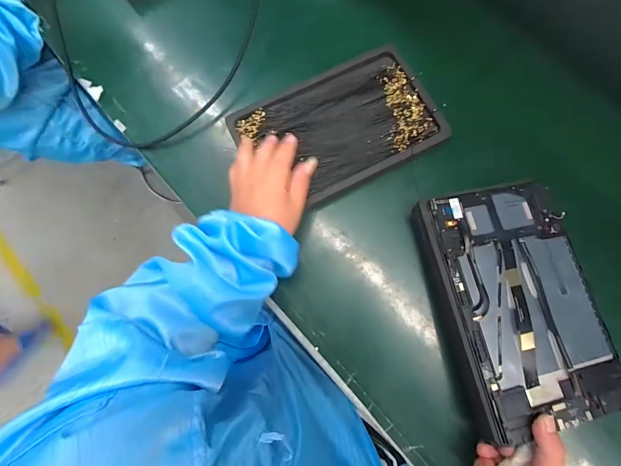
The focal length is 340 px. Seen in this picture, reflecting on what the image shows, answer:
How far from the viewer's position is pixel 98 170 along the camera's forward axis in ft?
4.19

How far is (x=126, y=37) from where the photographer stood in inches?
19.93

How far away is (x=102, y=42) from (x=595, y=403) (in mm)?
748

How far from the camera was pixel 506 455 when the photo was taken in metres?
0.32

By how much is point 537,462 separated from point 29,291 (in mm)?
1560

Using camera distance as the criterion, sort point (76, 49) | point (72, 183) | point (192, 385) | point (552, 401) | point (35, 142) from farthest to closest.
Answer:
point (72, 183), point (35, 142), point (76, 49), point (552, 401), point (192, 385)

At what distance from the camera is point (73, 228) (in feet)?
4.29

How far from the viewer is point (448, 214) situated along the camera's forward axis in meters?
0.36

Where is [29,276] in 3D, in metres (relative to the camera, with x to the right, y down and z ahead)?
(-0.991, 0.146, 1.301)

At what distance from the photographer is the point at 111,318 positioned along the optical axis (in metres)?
0.29

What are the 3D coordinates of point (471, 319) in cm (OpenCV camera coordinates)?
(16.3, 8.5, 32.8)

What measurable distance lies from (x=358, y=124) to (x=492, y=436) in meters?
0.36

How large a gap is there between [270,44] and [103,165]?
1.04 metres

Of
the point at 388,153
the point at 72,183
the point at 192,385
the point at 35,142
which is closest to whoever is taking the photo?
the point at 192,385

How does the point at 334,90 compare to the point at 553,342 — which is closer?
the point at 553,342

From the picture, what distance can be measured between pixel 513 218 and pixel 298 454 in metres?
0.31

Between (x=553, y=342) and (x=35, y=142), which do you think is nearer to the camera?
(x=553, y=342)

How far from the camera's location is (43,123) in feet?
2.23

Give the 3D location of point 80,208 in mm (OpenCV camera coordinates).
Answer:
(-828, -96, 1304)

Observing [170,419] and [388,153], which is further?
[388,153]

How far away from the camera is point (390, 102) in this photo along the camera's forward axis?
41.3 centimetres

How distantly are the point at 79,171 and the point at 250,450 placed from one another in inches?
53.58

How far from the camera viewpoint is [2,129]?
65.9 centimetres
